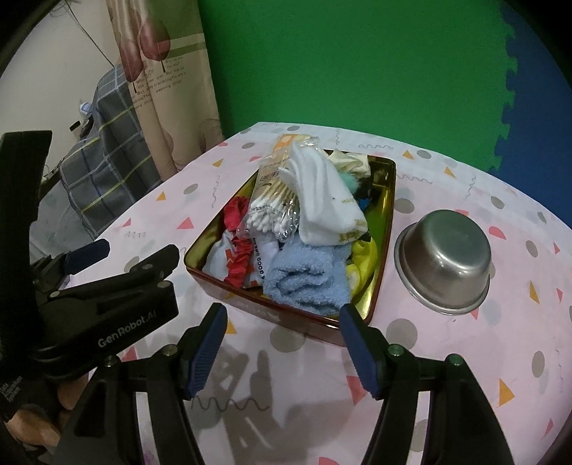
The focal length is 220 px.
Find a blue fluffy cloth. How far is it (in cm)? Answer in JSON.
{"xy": [307, 279], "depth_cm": 14.3}
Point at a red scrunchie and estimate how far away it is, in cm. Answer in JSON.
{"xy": [237, 235], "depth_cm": 22.1}
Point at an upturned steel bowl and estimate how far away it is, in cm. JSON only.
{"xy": [445, 260], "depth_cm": 15.7}
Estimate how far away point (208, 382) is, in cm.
16.2
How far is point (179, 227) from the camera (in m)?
0.310
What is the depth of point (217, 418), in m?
0.139
